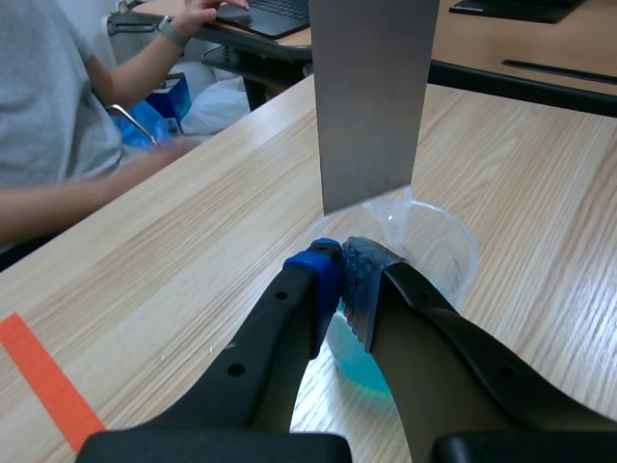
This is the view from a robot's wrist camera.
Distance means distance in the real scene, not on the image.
distance the spot at pixel [16, 39] and the spot at pixel [114, 240]
457 mm
distance the spot at pixel [410, 398] and the spot at pixel [63, 294]
335 mm
distance the spot at pixel [194, 273] and the spot at pixel [263, 399]
280 mm
